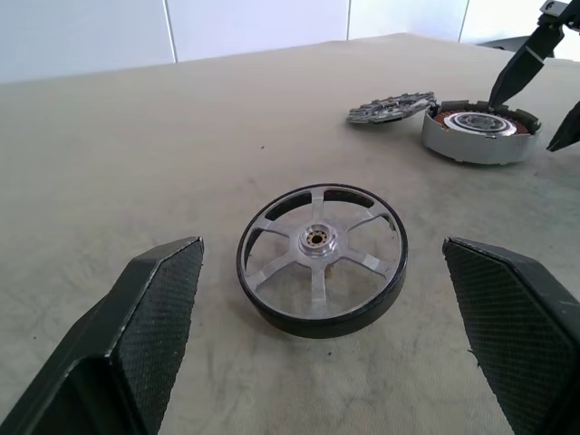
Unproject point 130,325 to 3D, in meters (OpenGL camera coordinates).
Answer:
(-0.028, -0.018, -0.061)

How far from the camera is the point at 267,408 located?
0.467ft

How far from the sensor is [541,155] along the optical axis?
32.3 centimetres

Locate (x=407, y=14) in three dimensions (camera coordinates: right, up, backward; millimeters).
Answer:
(287, 527, -905)

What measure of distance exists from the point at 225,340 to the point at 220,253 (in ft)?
0.20

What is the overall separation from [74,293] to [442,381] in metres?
0.19

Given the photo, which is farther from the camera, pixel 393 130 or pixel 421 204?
pixel 393 130

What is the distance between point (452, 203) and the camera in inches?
10.18

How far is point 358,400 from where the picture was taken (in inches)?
5.69

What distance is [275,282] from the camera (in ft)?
0.62

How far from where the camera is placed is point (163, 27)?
2.170 ft

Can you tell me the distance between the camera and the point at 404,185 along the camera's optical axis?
280mm

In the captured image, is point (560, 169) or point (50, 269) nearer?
point (50, 269)

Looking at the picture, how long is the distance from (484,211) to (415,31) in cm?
87.2

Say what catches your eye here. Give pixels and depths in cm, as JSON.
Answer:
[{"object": "wheel", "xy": [322, 258], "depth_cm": 17.0}]

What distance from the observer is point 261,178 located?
293mm

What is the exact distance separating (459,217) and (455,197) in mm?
27

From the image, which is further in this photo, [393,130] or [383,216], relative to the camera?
[393,130]
